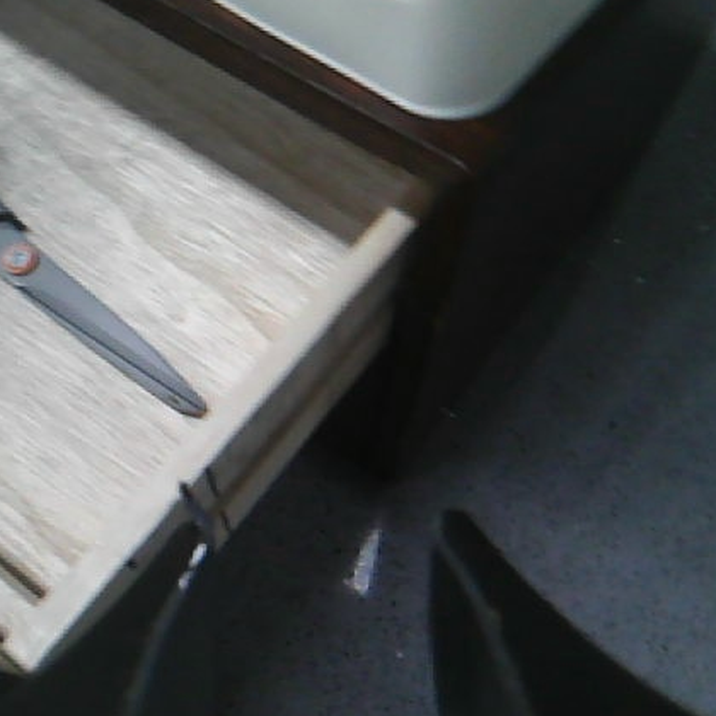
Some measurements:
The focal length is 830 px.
If the two vertical halves of the frame changed places, would the part of the drawer at pixel (4, 473) be found to the left of the centre line? Answer: no
If I pad the canvas so the drawer at pixel (4, 473) ends up centred, which side needs the extra padding, left or right? Answer: left
